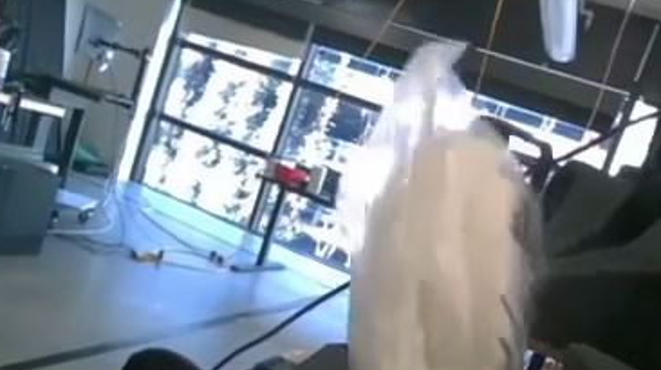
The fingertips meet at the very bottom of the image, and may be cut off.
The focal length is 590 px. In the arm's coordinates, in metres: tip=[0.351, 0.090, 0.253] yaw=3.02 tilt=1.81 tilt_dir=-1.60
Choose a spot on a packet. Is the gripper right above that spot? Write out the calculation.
Packet: at (436, 295)
Where the gripper would land: (466, 365)
Gap right in the image ≈ -0.011 m
Gap up in the image ≈ -0.001 m
Image right, in the arm's axes = (cos(yaw), sin(yaw)) = (cos(3.02), sin(3.02)) = (-0.993, 0.121)
Image up, in the arm's axes = (-sin(yaw), cos(yaw)) = (-0.121, -0.993)
Move = gap right × image right + gap up × image up = -0.011 × (-0.993, 0.121) + (-0.001) × (-0.121, -0.993) = (0.011, 0.000) m
Target = tip + move = (0.351, 0.090) + (0.011, 0.000) = (0.362, 0.090) m
Length of the move = √(0.011² + 0.000²) = 0.011 m
Lined up (within 0.02 m)? 0.011 < 0.02, so yes
